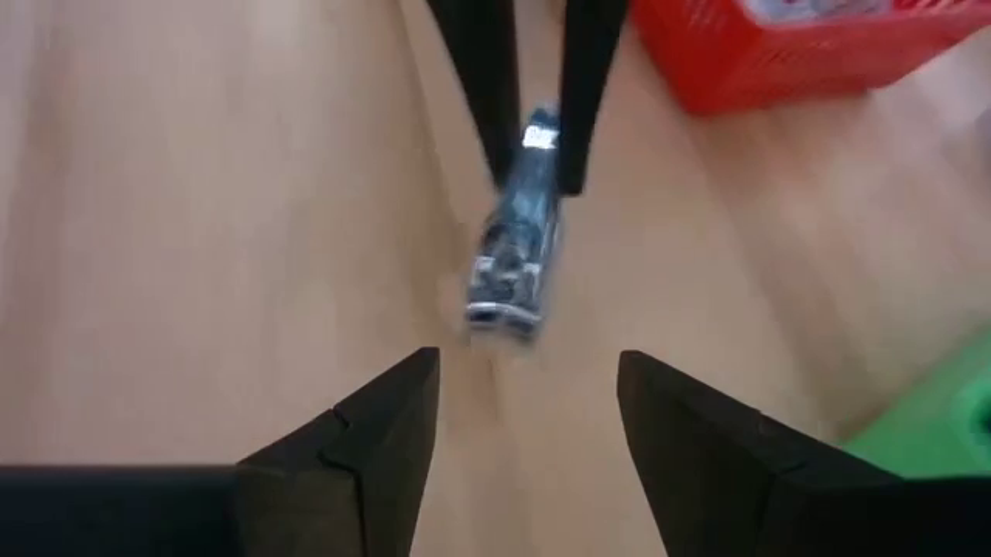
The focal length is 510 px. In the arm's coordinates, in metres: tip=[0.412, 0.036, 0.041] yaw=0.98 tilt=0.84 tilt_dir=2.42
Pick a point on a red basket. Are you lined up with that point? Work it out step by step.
Red basket: at (737, 64)
Spot straight below the gripper: (498, 420)
Error right in the image ~ 0.085 m
Error up in the image ~ 0.128 m
Image right, in the arm's axes = (cos(yaw), sin(yaw)) = (cos(0.98), sin(0.98)) = (0.557, 0.830)
Image up, in the arm's axes = (-sin(yaw), cos(yaw)) = (-0.830, 0.557)
Move = error right * image right + error up * image up = 0.085 * (0.557, 0.830) + 0.128 * (-0.830, 0.557) = (-0.059, 0.142) m
Target = tip + move = (0.412, 0.036) + (-0.059, 0.142) = (0.353, 0.178) m
Length of the move = sqrt((-0.059)**2 + 0.142**2) = 0.154 m
Lined up (within 0.02 m)? 0.154 >= 0.02, so no
